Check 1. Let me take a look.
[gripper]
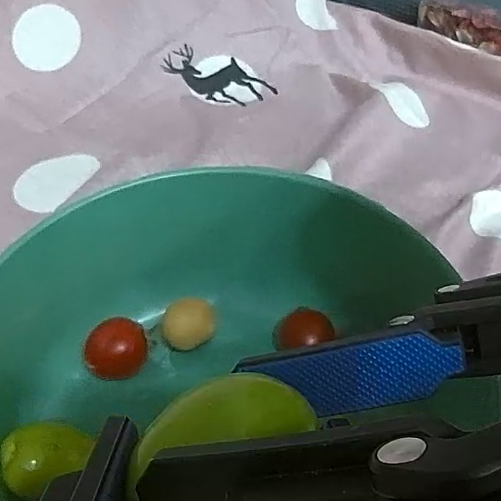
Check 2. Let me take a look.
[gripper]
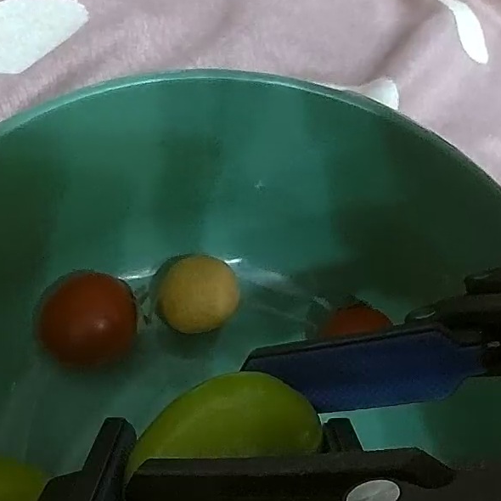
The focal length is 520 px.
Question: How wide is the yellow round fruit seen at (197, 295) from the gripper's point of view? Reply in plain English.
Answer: Around 29mm, I'd say.

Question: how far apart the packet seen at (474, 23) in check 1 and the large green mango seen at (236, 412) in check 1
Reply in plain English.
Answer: Approximately 535mm.

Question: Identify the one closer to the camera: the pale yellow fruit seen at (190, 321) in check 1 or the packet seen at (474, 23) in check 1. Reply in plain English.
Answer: The pale yellow fruit is in front.

